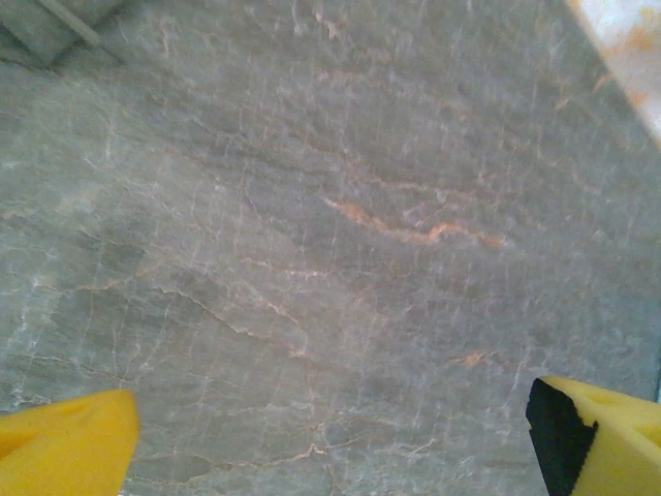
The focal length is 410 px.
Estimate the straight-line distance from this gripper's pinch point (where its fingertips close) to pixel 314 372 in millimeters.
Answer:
184

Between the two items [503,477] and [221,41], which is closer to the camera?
[221,41]

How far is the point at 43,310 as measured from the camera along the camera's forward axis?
0.203 metres

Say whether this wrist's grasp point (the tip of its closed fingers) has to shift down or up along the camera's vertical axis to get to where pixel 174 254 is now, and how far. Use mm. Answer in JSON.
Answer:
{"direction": "up", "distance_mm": 31}

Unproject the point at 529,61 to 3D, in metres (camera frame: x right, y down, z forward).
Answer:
(0.185, -0.170, 0.365)

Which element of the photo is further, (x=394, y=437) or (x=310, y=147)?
(x=394, y=437)

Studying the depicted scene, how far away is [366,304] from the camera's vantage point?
289 mm

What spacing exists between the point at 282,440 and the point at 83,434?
0.207 metres

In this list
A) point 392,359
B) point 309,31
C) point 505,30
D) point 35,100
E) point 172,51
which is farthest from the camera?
point 505,30

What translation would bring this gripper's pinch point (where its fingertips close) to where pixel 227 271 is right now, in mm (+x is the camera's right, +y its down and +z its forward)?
(-60, -21, 151)

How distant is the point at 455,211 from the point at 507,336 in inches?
4.90

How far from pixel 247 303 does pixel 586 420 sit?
20.1 centimetres

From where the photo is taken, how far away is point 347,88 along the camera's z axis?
0.918ft

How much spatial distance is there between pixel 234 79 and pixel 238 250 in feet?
0.340

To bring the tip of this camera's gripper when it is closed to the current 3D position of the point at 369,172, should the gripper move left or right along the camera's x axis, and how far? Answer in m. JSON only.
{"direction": "right", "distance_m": 0.030}

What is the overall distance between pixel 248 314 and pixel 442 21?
269 millimetres

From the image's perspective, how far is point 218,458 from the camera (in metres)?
0.243

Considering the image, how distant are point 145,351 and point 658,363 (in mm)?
560

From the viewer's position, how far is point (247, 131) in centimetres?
24.9

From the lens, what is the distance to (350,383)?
0.933 feet

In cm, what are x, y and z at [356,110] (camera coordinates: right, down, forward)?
(2.2, -9.7, 28.4)

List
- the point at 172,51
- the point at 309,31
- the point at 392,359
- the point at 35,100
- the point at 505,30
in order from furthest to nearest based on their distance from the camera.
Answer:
the point at 505,30
the point at 392,359
the point at 309,31
the point at 172,51
the point at 35,100

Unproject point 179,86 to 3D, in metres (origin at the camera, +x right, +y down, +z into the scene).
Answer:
(-0.083, -0.093, 0.230)

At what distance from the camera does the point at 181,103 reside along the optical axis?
9.09 inches

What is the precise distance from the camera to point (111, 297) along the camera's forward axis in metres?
0.216

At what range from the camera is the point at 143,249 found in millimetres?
223

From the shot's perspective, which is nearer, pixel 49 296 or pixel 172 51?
pixel 49 296
